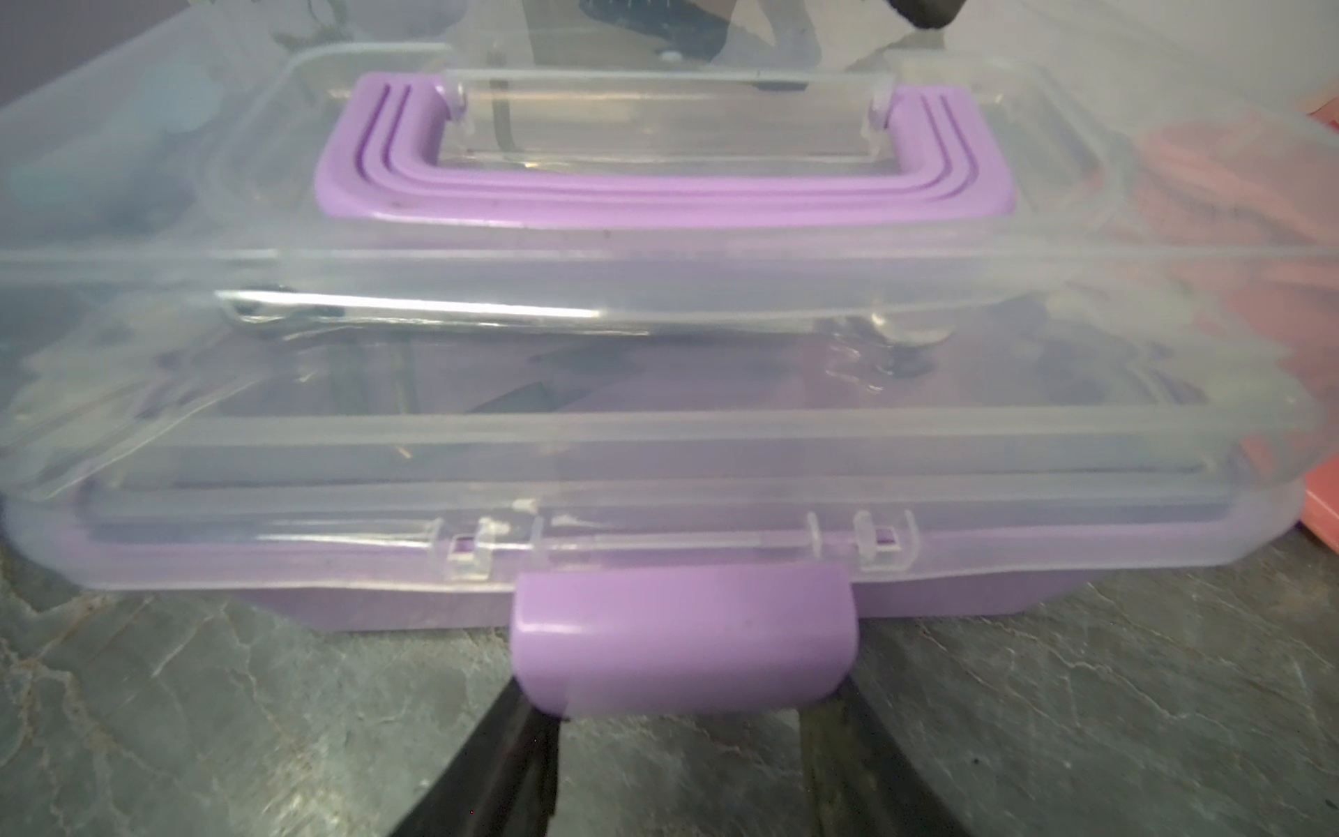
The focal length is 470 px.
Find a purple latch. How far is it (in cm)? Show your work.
Location: (593, 660)
Opposite edges: (511, 647), (857, 632)
Apparent size = √((857 − 511)² + (647 − 632)²) = 346 px
Real size ≈ 4.8 cm
Distance from the camera = focal length × real size ÷ apparent size = 470 × 4.8 ÷ 346 = 6.5 cm
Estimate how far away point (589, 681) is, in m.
0.066
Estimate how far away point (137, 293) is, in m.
0.074
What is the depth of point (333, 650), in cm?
15.1
